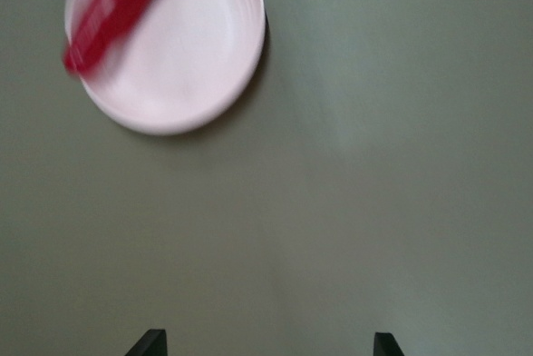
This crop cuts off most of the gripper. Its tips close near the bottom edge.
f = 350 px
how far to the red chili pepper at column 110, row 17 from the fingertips It measures 34.7 centimetres.
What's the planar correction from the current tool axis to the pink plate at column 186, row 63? To line the gripper up with the pink plate at column 186, row 63 in its own frame, it should move 9.6 centimetres to the left and 20.0 centimetres up.
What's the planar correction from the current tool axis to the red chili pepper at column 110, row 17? The gripper should go 16.5 centimetres to the left and 23.9 centimetres up.
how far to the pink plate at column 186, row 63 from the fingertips It measures 29.8 centimetres.
